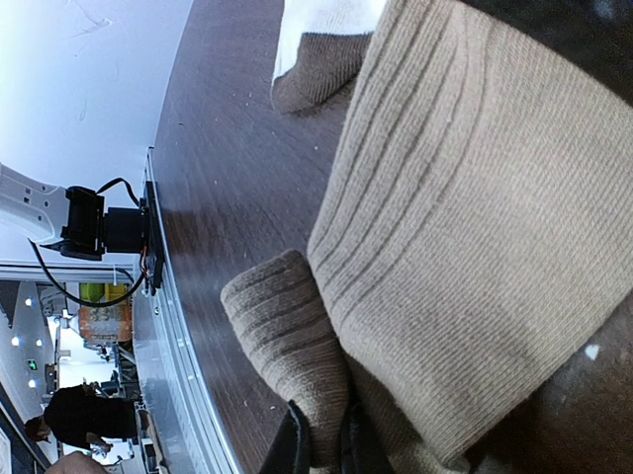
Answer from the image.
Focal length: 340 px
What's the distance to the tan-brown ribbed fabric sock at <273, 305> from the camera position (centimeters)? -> Roughly 9.5 centimeters
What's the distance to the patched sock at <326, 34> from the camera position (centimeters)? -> Roughly 9.8 centimeters
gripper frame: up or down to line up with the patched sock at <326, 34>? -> Up
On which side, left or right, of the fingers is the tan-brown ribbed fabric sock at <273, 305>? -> Left
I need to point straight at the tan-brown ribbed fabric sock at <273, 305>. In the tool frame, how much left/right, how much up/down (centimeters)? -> 1.6 centimeters left, then 3.0 centimeters up
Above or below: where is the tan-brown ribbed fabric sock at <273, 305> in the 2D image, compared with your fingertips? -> Above
